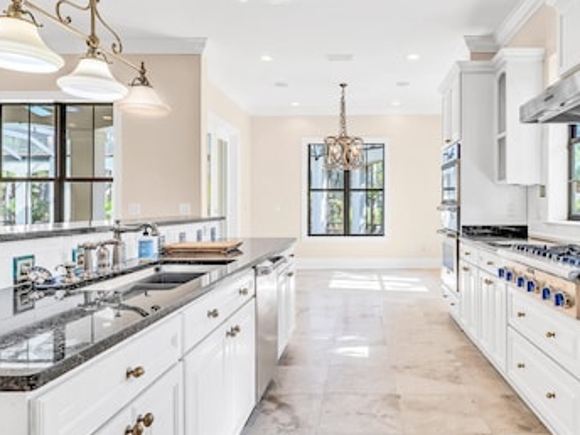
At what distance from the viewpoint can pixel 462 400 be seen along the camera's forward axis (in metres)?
2.58

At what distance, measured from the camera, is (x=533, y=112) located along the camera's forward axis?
8.21ft

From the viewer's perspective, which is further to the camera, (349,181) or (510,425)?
(349,181)

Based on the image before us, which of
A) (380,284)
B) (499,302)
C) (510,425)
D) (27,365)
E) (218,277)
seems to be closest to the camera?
(27,365)

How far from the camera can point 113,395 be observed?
1.16 m

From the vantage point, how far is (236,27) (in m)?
4.45

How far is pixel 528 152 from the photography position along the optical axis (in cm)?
345

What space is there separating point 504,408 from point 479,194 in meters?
2.09

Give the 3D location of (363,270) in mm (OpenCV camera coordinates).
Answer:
(1367, 941, 7756)

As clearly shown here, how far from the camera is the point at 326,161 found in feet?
21.7

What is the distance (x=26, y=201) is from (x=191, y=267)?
4.12 metres

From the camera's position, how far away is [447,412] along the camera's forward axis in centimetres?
246

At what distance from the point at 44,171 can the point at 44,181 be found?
117 millimetres

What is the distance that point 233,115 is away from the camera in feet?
24.1

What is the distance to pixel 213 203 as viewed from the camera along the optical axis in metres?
6.94

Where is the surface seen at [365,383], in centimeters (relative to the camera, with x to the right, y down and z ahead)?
(53, 111, 293)

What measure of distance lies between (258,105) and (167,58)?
2.95m

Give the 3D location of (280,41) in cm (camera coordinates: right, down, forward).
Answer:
(-6, -188, 471)

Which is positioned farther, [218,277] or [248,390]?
[248,390]

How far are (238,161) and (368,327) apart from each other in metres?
4.33

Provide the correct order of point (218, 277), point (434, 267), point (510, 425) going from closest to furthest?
point (218, 277)
point (510, 425)
point (434, 267)

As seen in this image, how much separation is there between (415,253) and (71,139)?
552 cm

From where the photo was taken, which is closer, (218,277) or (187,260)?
(218,277)
